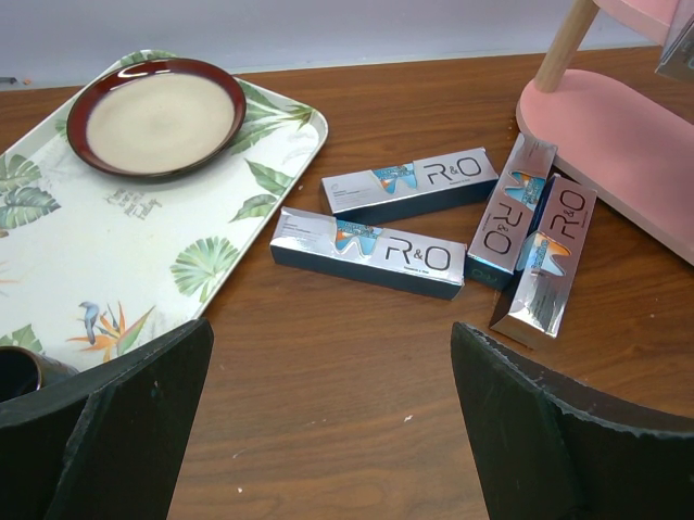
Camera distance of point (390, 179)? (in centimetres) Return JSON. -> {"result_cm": 44.9}
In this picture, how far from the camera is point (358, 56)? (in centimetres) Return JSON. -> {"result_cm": 60.9}
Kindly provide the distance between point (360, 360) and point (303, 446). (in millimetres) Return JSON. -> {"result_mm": 89}
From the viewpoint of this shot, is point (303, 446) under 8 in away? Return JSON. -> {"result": false}
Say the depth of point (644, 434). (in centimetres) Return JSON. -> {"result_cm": 5.5}
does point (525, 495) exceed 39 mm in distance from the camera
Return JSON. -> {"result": true}
